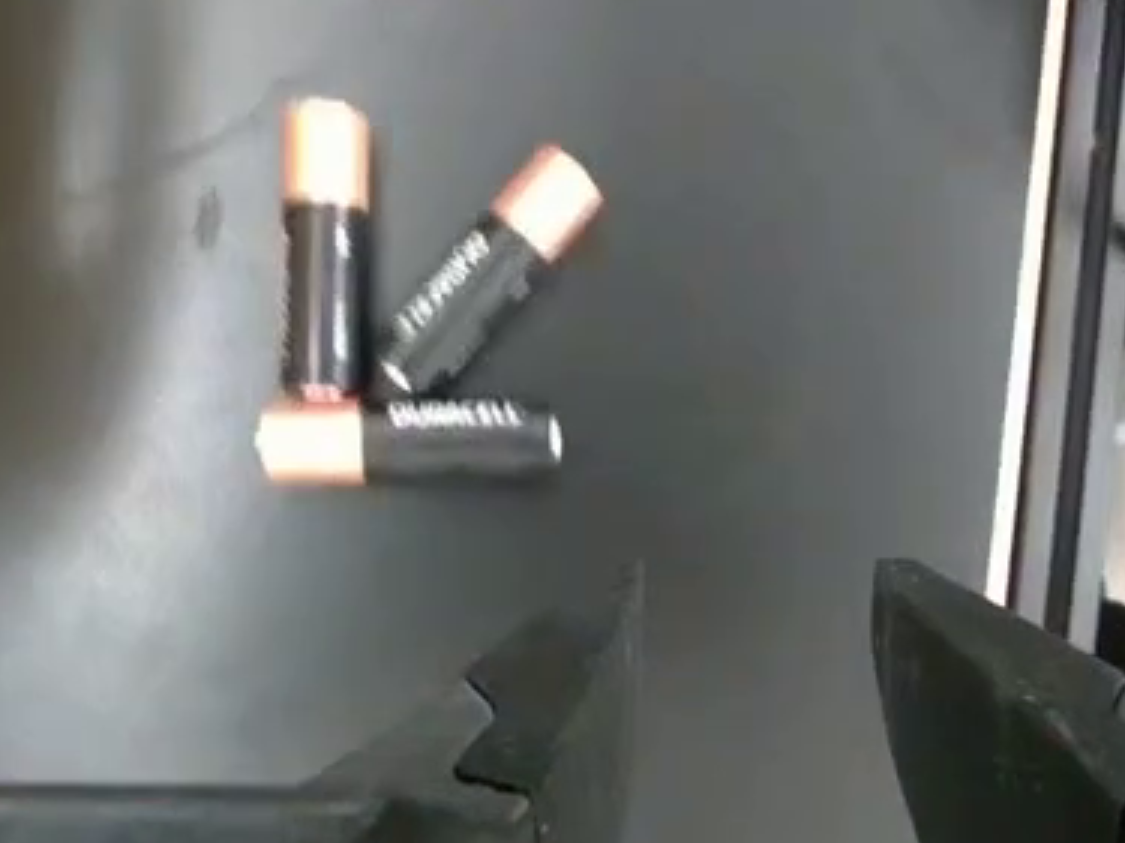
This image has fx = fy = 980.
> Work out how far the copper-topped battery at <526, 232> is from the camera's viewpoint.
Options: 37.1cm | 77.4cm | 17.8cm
17.8cm
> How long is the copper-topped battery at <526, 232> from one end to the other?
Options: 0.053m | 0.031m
0.053m
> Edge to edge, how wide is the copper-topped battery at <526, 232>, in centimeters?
1.6cm
